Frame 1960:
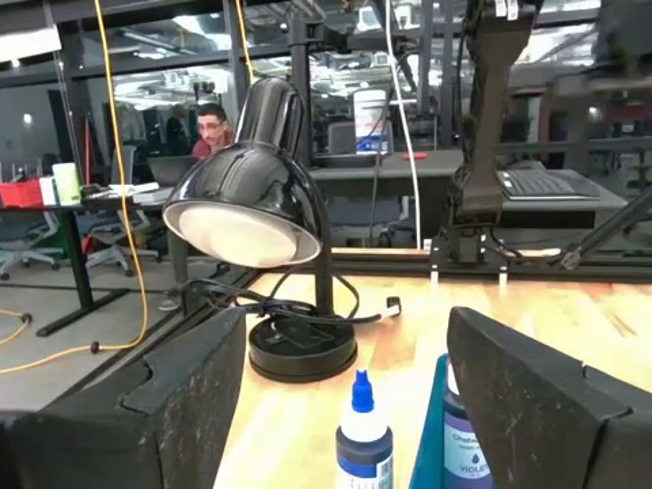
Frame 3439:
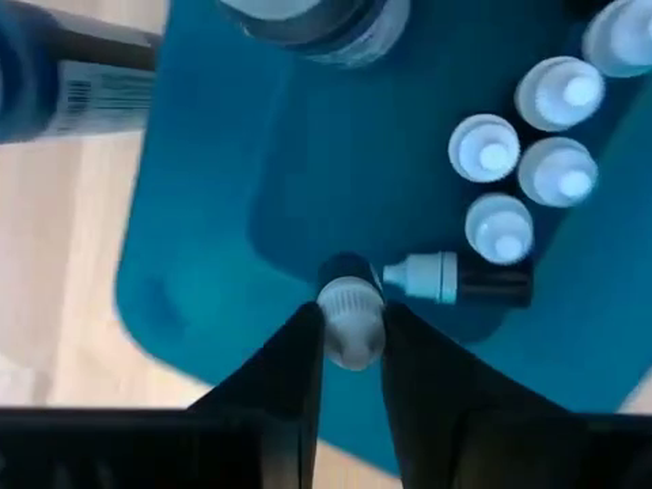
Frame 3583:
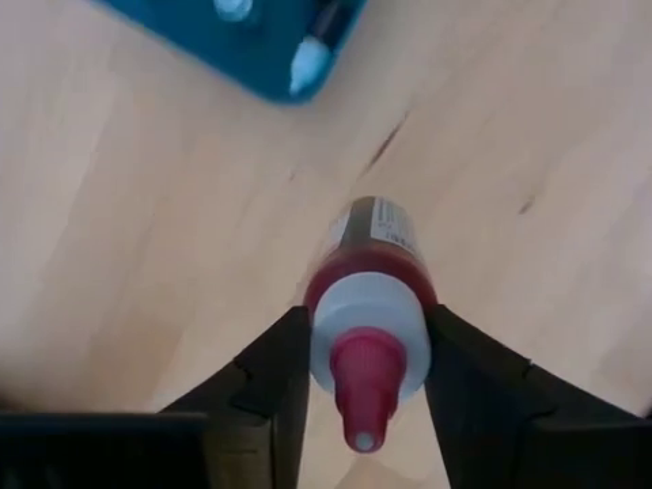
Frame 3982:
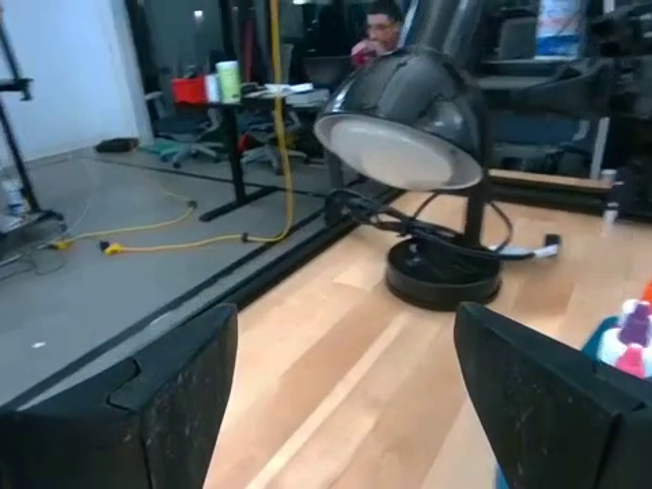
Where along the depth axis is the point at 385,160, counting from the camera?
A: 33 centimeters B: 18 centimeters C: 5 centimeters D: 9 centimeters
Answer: A
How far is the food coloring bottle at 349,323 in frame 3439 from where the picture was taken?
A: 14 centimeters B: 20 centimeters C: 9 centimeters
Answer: C
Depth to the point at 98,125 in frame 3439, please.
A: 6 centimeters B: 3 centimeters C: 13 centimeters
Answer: C
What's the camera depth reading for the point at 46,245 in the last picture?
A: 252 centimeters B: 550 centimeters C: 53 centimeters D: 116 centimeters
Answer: A
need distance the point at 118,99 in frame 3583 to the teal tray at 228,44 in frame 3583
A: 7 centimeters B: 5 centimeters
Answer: A
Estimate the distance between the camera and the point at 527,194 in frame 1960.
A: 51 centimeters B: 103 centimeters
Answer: B
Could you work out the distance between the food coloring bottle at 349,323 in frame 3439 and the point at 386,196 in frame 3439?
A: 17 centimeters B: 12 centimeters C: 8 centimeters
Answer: C
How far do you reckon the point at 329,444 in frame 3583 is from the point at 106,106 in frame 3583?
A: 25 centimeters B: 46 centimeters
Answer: A
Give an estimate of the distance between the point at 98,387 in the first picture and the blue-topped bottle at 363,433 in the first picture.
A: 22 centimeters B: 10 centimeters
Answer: A
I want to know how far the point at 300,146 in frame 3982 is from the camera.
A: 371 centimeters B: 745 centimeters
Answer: A
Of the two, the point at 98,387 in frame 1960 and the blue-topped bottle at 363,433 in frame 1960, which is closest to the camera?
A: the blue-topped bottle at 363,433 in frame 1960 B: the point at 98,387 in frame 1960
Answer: B
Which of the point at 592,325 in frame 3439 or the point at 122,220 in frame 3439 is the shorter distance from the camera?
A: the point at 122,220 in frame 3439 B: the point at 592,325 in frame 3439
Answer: B
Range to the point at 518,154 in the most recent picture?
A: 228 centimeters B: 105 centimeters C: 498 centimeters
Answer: A
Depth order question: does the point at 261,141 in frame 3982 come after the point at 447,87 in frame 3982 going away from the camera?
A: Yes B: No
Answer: A
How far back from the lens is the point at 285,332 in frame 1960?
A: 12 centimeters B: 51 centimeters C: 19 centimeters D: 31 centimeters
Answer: B
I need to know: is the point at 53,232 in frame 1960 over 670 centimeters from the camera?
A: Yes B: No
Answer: B
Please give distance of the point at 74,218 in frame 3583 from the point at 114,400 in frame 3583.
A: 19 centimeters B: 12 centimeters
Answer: B
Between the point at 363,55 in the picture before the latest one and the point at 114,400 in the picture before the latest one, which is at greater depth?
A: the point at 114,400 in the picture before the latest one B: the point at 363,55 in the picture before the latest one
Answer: A
